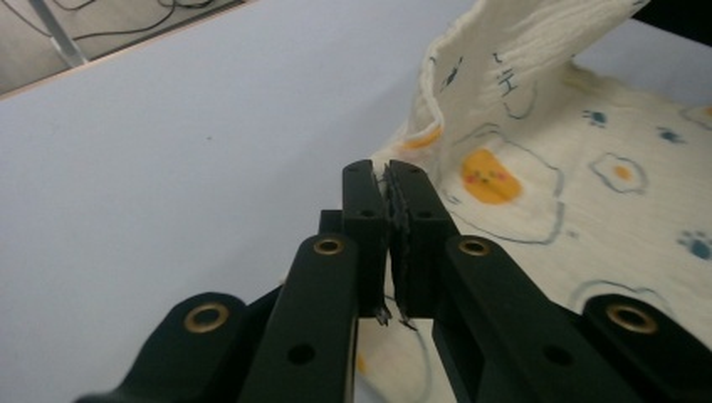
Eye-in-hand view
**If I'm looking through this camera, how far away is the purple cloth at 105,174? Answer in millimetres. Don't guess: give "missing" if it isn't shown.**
missing

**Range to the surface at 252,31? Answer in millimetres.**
303 millimeters

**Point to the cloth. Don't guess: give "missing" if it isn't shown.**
538,168

